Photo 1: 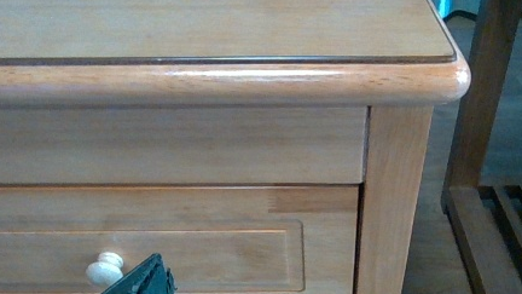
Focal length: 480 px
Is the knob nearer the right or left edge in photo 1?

left

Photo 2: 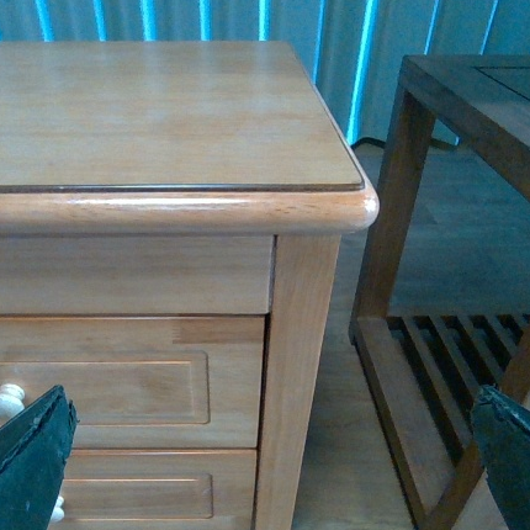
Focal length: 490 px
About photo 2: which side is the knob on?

left

